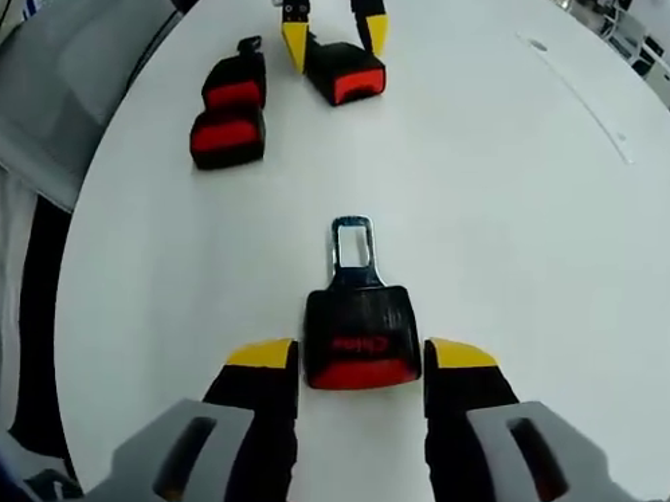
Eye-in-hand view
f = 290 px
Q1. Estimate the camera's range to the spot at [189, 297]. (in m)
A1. 0.146 meters

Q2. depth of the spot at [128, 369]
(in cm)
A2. 12.6 centimeters

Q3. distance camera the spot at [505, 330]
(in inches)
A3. 5.3 inches

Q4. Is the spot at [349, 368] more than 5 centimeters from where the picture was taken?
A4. yes

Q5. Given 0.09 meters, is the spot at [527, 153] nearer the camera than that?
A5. no

